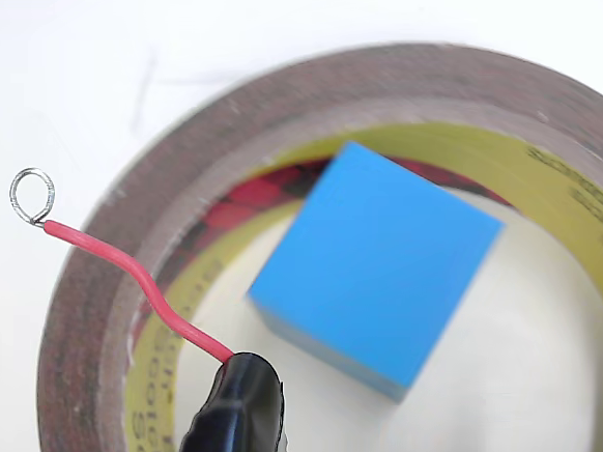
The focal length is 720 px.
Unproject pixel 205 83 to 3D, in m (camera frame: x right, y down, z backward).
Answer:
(-0.035, -0.052, -0.256)

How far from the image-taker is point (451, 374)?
0.667 ft

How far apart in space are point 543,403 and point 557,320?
0.03 meters

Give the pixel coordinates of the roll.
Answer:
(94, 326)

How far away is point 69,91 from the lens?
259mm

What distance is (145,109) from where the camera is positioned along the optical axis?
25.4cm

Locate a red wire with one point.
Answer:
(142, 275)

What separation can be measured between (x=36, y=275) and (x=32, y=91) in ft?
0.25

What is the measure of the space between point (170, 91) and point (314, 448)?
0.451 feet

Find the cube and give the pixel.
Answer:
(380, 275)

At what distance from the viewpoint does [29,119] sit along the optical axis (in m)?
0.26

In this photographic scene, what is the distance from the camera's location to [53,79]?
0.26m

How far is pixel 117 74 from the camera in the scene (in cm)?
26.0

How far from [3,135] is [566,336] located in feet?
0.71

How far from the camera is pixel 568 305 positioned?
0.20 metres

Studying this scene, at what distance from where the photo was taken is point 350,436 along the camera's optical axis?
0.654 ft

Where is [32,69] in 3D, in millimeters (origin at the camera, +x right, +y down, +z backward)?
(-110, -63, -264)
